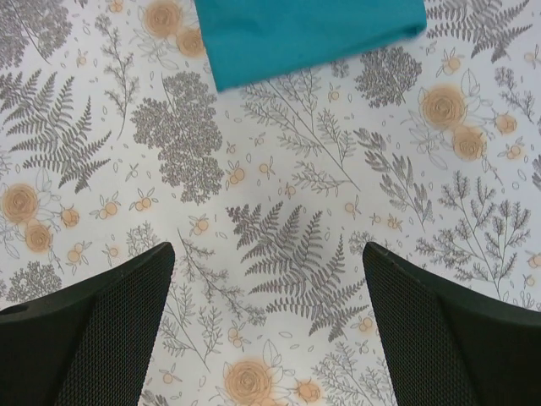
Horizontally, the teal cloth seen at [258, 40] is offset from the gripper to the left.
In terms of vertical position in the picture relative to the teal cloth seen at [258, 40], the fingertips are further down.
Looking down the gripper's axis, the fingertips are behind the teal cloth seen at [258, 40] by 0.244 m.
